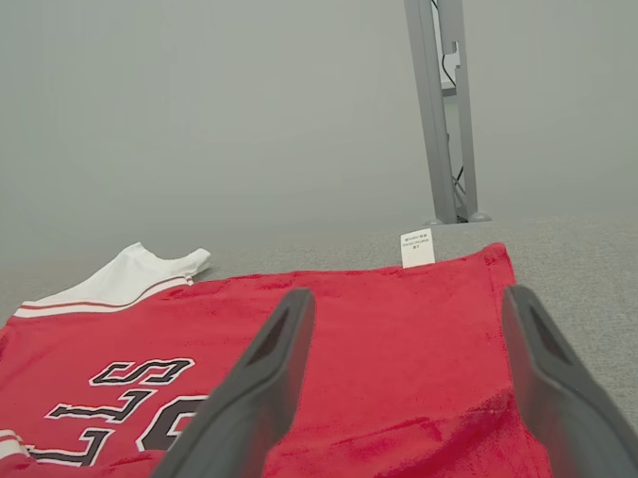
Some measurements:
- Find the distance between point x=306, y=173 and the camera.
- 78.0 centimeters
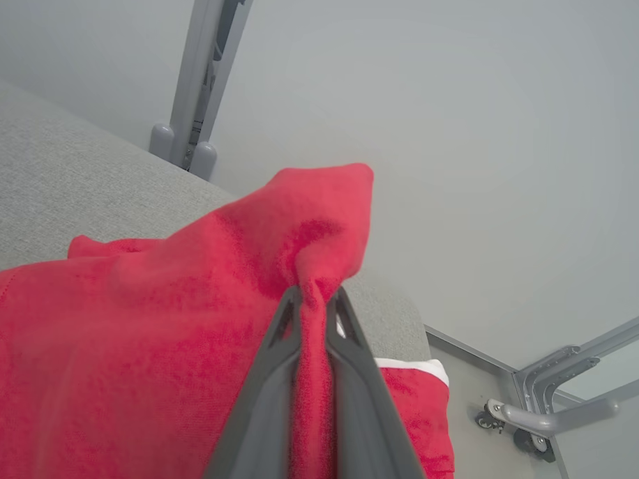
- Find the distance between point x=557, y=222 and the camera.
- 62.5 centimeters
